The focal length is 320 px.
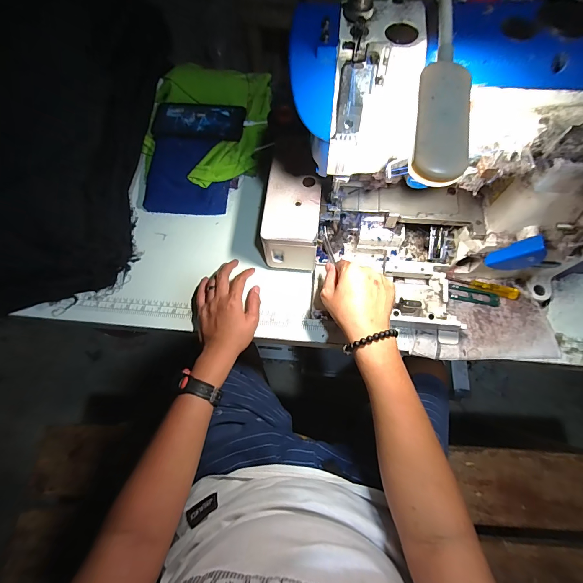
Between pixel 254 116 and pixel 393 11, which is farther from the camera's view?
pixel 254 116

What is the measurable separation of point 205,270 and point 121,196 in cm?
17.6

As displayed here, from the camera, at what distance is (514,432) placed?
1080 millimetres

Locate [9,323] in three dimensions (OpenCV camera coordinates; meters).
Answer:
(-1.085, 0.123, 1.223)

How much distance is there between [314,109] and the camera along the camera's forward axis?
26.7 centimetres

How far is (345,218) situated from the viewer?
449 millimetres

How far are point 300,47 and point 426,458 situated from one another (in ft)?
1.25

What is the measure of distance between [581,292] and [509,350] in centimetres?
16.1

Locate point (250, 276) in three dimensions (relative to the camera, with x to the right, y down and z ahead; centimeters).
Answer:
(-6.6, -2.4, 50.8)

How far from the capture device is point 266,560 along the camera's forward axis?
0.984ft

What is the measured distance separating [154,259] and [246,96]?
349 millimetres

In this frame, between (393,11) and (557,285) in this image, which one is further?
(557,285)

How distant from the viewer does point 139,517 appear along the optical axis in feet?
1.04

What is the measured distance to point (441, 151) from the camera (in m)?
0.19

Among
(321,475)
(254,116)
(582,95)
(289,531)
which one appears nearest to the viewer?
(582,95)

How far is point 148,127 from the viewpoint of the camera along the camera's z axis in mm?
614

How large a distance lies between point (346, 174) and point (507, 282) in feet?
1.07

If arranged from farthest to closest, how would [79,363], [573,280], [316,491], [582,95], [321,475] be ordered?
[79,363], [573,280], [321,475], [316,491], [582,95]

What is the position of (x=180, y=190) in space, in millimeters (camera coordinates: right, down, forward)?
(-193, -175, 550)

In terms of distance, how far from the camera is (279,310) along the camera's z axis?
1.625ft

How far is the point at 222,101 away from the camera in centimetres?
59.3

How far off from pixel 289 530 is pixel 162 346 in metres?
1.03

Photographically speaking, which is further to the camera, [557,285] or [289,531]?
[557,285]
